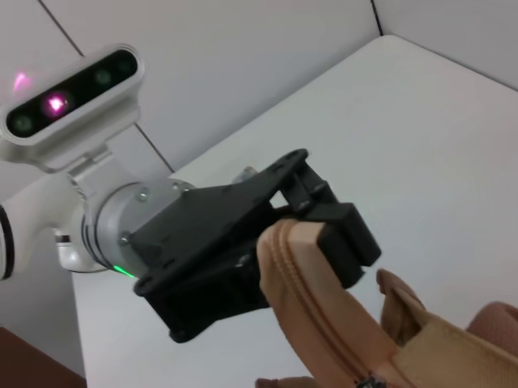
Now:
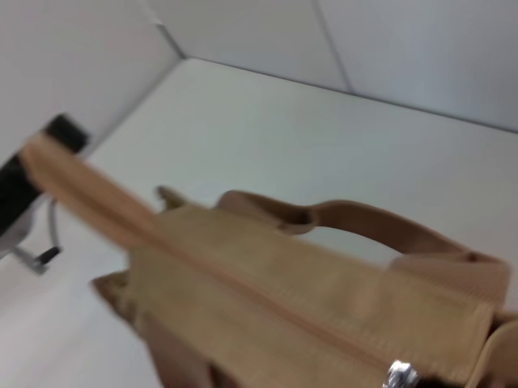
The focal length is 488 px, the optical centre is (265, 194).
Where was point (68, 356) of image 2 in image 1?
[194, 342]
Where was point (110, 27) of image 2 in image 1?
out of view
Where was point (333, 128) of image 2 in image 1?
out of view
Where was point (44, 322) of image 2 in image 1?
hidden
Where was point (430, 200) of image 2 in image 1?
out of view
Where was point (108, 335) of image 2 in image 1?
[241, 337]
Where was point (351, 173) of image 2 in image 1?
out of view
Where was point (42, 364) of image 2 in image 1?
[166, 339]
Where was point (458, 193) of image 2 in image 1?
out of view
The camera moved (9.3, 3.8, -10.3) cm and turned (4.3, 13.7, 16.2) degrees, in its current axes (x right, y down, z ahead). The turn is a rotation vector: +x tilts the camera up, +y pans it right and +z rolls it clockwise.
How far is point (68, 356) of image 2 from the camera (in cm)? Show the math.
Match in image 1: (194, 342)
Lens distortion: small
Corrected for the turn = (194, 342) rotated by (-4.3, -13.7, -16.2) degrees = (121, 425)
Parallax in y = 425 - 356 = 69 px
Pixels from centre = 425 - 194 = 231 px
Depth = (focal length × move down - pixels from centre × move ahead) / parallax = (488 × 3.8 - 231 × (-10.3)) / 69 = (1854.4 - (-2379.3)) / 69 = 4233.7 / 69 = 61.4 cm
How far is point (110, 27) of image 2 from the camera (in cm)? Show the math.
Match in image 1: out of view, so can't triangulate
Depth by eye ≈ 84.7 cm
